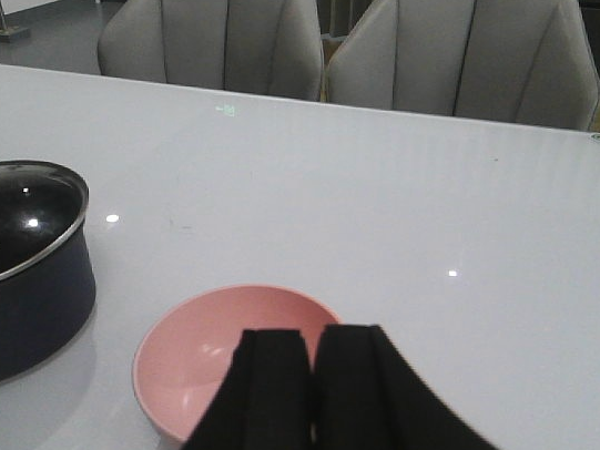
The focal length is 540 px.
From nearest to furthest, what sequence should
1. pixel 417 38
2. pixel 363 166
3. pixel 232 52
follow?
pixel 363 166 < pixel 417 38 < pixel 232 52

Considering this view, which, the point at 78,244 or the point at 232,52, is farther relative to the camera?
the point at 232,52

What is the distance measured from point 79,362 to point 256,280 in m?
0.157

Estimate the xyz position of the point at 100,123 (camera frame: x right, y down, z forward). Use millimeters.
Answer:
(-288, -146, 791)

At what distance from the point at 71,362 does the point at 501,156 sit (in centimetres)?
55.0

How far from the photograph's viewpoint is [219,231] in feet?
1.824

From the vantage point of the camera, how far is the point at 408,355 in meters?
0.412

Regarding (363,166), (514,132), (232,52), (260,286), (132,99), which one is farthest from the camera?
(232,52)

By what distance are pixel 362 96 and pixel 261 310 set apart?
0.710 metres

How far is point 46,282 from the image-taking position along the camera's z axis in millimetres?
375

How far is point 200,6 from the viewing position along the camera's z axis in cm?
111.5

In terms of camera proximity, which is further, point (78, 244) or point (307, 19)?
point (307, 19)

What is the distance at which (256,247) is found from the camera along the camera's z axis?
53.1 centimetres

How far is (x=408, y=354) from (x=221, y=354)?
0.141m

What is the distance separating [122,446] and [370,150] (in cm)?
48.4

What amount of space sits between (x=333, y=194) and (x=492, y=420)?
31.7cm

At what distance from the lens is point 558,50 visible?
896 millimetres

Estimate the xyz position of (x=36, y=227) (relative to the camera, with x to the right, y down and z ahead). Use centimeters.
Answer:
(-18.6, 0.2, 38.8)

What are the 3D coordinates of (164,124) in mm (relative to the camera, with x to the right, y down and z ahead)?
(-196, -145, 790)

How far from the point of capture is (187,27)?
44.27 inches

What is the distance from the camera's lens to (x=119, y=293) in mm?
476

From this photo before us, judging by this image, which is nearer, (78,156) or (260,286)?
(260,286)

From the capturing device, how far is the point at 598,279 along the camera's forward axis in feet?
1.601
